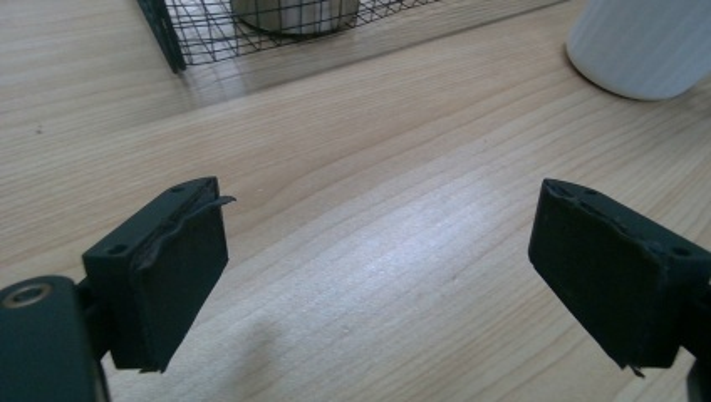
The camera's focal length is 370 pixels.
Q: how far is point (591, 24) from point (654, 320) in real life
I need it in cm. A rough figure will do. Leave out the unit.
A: 23
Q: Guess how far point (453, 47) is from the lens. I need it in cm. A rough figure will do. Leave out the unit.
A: 24
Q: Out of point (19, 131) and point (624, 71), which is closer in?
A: point (19, 131)
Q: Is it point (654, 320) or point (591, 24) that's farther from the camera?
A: point (591, 24)
